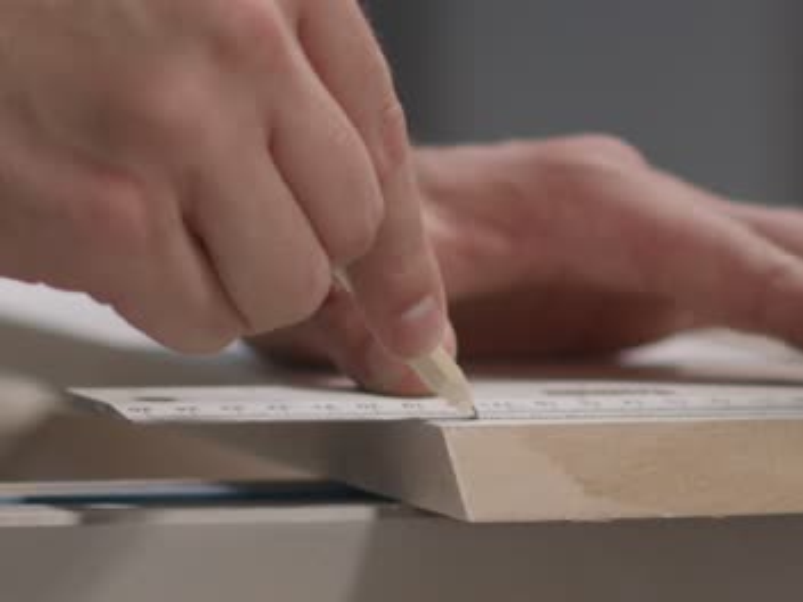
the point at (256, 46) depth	0.530 meters
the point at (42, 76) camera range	0.520 meters
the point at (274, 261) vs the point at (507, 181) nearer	the point at (274, 261)
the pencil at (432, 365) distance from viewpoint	0.578 meters
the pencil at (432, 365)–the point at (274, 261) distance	0.049 meters
